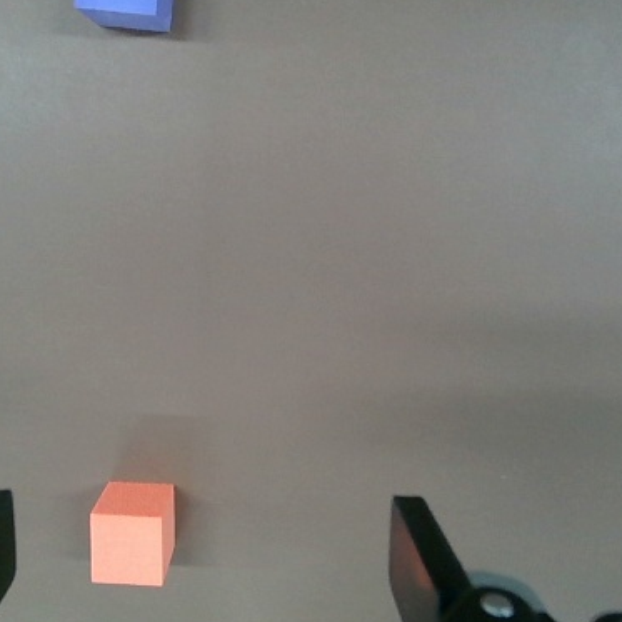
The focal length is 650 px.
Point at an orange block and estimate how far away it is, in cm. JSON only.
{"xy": [132, 534], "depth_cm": 53.1}
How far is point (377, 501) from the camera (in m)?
0.58
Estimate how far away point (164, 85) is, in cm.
52.5
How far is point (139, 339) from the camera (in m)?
0.56
